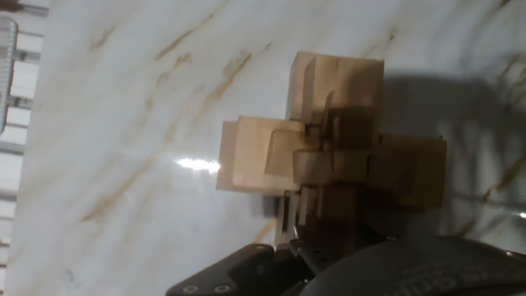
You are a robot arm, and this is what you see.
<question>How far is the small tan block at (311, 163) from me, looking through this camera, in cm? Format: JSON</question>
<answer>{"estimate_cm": 21.1}</answer>
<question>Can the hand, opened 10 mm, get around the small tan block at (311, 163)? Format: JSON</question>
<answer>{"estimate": false}</answer>
